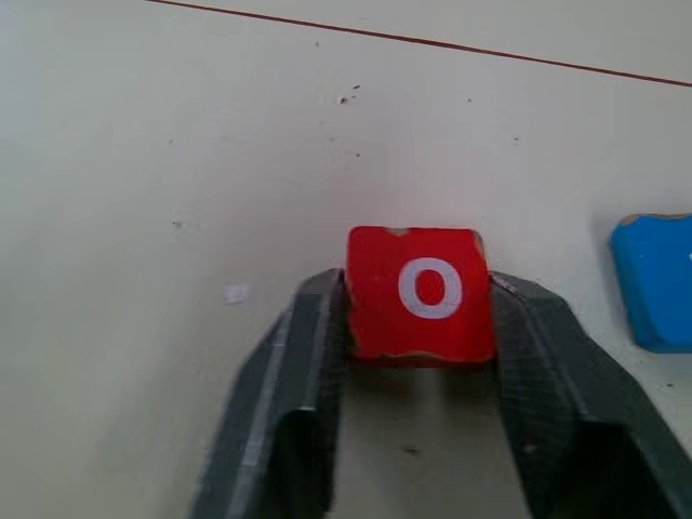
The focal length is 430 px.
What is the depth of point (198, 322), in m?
0.107
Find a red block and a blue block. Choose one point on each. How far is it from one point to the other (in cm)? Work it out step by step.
Red block: pixel (418, 281), depth ≈ 9.7 cm
Blue block: pixel (652, 245), depth ≈ 10.2 cm
Offset across the image ≈ 5.9 cm
Depth offset = 10.2 − 9.7 = 0.5 cm
Straight-line distance = √(offset across the image² + depth offset²) = √(5.9² + 0.5²) = 5.9 cm
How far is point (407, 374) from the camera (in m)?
0.099
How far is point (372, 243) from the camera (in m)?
0.103
